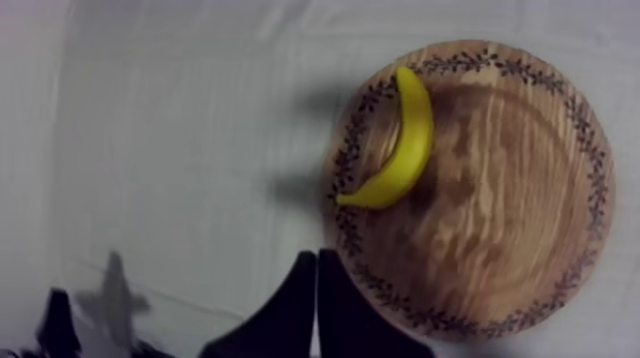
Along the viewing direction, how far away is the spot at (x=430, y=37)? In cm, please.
35.9 cm.
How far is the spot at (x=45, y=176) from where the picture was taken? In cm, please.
54.8 cm.
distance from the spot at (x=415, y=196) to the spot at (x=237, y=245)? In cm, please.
21.5 cm.
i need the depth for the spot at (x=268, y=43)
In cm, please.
41.3 cm.
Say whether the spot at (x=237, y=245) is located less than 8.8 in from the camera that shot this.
No.
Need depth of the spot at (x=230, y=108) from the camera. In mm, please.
429 mm.
